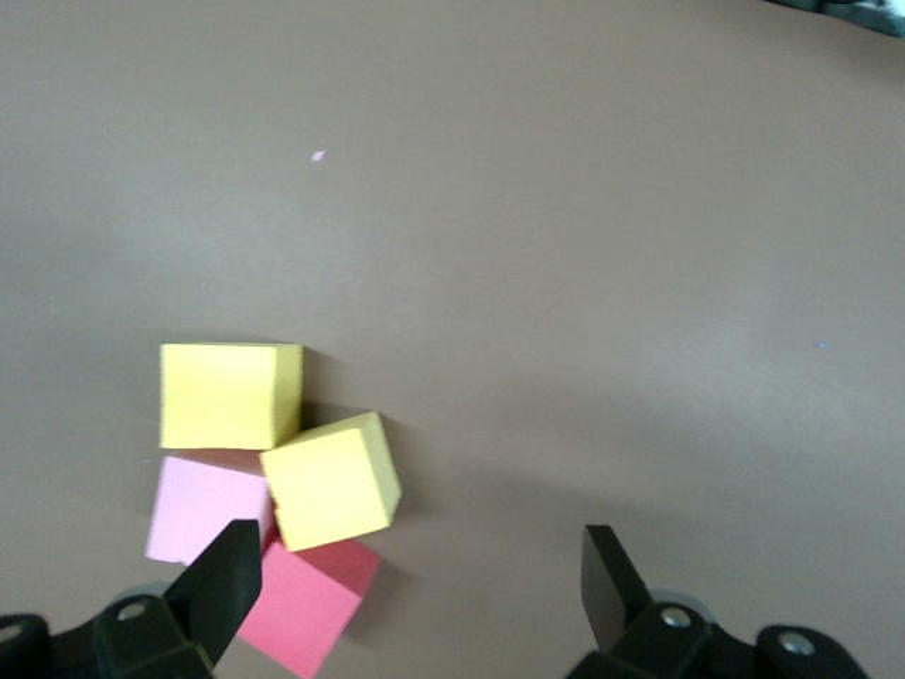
teleop here, will the yellow foam cube at (x=228, y=395) fit between the pads at 7 inches open? Answer yes or no.
Answer: yes
Give me the depth of the yellow foam cube at (x=228, y=395). In inches, please.
Answer: 12.2 inches
Roughly how far is the yellow foam cube at (x=228, y=395) from the red-pink block at (x=316, y=587) in the actual scene in inches?
Answer: 4.8 inches
